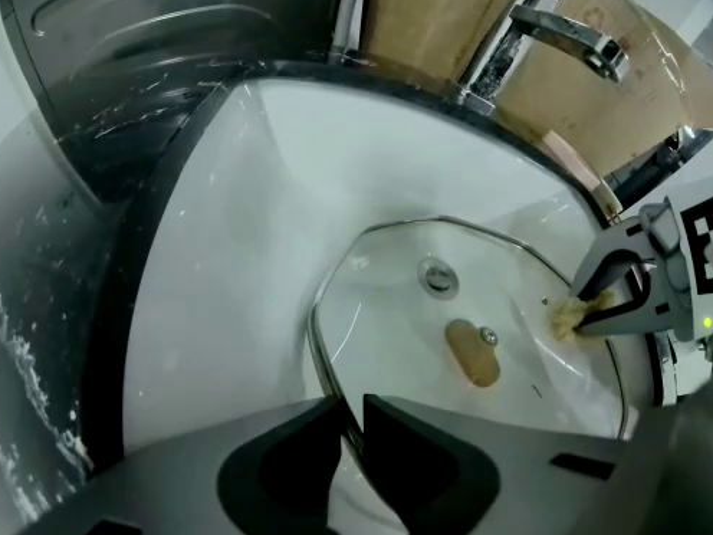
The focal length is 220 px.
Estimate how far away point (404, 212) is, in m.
0.248
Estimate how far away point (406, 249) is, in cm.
25.6
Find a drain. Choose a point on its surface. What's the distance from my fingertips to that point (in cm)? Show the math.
Where the fingertips would meet: at (362, 391), depth ≈ 11.0 cm
Drain: at (437, 278), depth ≈ 25.9 cm
Forward = object depth − fingertip depth = 25.9 − 11.0 = 14.9 cm
Right of the fingertips ≈ 10.5 cm
Down from the fingertips ≈ -7.1 cm
Distance = √(forward² + right² + down²) = √(14.9² + 10.5² + (-7.1)²) = 19.6 cm
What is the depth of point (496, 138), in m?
0.166
